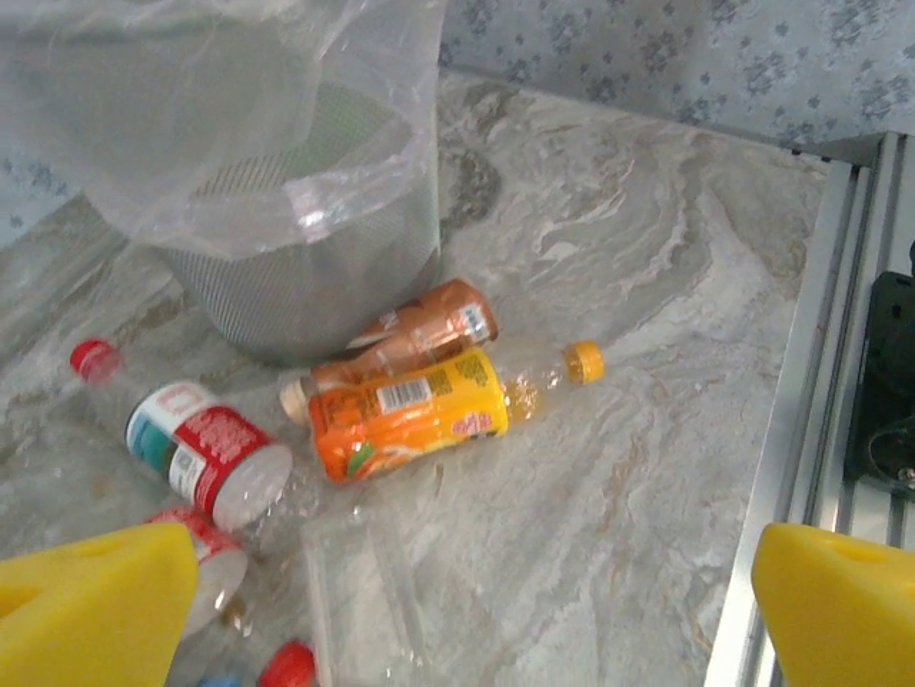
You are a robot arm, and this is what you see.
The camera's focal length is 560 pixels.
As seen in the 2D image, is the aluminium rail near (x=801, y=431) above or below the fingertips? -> The aluminium rail near (x=801, y=431) appears above the fingertips in the 2D image.
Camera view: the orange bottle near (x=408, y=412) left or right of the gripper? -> Left, as far as I can tell.
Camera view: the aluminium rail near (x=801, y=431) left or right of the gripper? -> Right, as far as I can tell.
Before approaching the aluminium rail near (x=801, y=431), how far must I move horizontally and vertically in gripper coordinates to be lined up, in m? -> Shift 0.241 m to the right and 0.160 m down.
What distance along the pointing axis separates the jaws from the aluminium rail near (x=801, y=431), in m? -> That'd be 0.272 m.
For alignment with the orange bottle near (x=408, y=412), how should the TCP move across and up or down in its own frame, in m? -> In the gripper's frame, pointing the fingers straight at the orange bottle near (x=408, y=412) calls for a shift of 0.040 m to the left and 0.121 m down.
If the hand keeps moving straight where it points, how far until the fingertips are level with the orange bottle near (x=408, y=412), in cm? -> 23.4 cm in the pointing direction.
